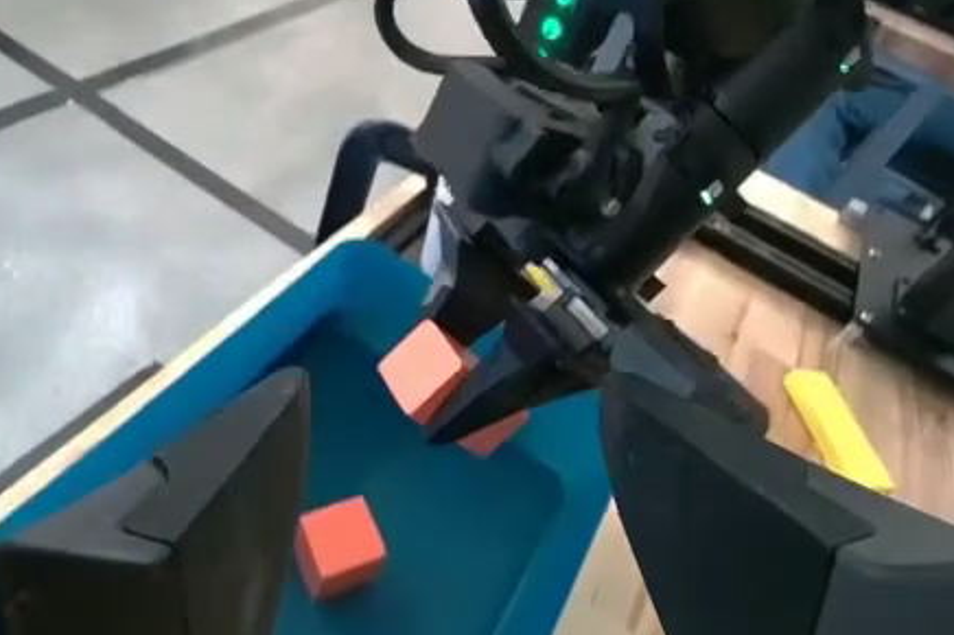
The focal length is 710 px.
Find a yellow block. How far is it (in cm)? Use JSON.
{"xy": [823, 408], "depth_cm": 47.5}
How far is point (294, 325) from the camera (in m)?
0.388
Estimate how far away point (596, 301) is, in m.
0.266
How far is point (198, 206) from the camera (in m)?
1.699
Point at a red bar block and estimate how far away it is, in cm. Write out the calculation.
Location: (342, 552)
Edges: (325, 506), (352, 587)
Apparent span = √((352 − 325)² + (587 − 506)²) = 85 px
True span ≈ 3.7 cm
Depth = focal length × true span ÷ apparent span = 710 × 3.7 ÷ 85 = 30.9 cm
